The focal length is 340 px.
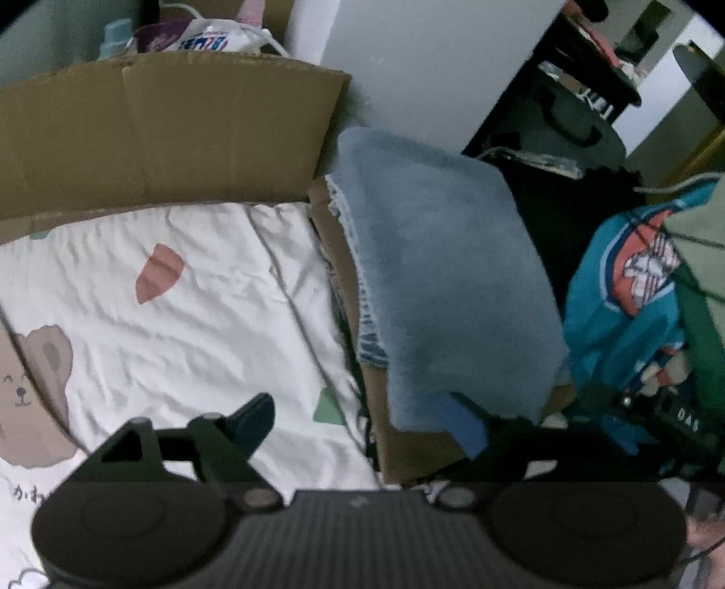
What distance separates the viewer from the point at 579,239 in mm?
395

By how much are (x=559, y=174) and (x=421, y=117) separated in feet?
1.035

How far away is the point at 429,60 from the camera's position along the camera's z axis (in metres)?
0.313

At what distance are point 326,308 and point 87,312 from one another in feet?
0.911

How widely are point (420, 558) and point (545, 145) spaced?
78.0 cm

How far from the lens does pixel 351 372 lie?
342 millimetres

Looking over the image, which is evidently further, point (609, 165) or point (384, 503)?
point (609, 165)

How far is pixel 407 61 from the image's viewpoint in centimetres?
31.3

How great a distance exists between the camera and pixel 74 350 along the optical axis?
255 mm

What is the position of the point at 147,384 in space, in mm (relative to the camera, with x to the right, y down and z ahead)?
(-209, 67, 273)

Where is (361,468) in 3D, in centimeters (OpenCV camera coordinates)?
(0.0, 15.0, 30.6)

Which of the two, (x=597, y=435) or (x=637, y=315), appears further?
(x=637, y=315)

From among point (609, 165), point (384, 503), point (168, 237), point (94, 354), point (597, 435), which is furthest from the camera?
point (609, 165)

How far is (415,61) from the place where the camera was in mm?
314

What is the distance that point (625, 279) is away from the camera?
301 mm

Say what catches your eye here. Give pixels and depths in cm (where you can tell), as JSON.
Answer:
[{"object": "folded light blue fleece cloth", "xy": [448, 272]}, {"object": "white bed sheet", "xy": [190, 289], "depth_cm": 33.0}]

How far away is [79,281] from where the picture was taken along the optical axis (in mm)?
286

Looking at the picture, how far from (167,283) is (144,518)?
337mm
